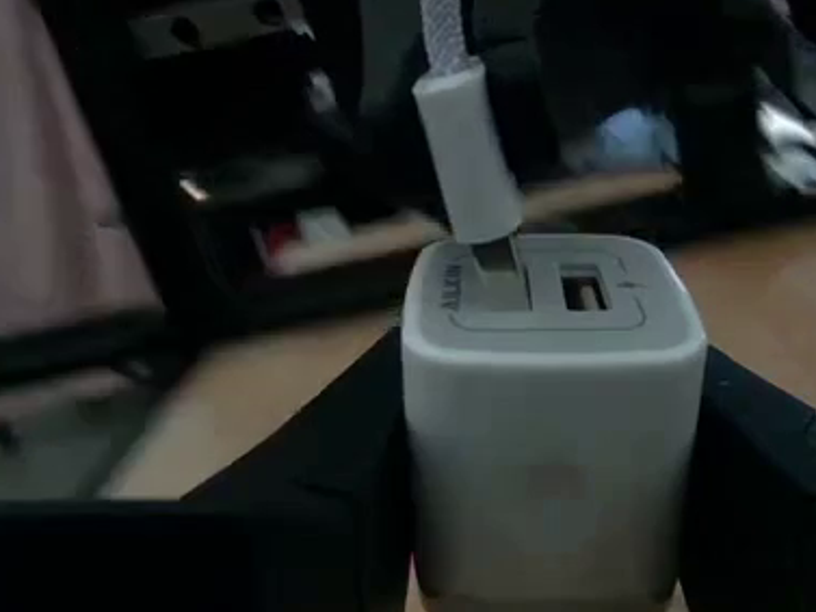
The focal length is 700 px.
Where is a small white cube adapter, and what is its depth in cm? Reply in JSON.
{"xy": [550, 386], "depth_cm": 7.4}
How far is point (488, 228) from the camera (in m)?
0.085
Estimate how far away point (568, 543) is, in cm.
7.9
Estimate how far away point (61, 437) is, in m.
0.443
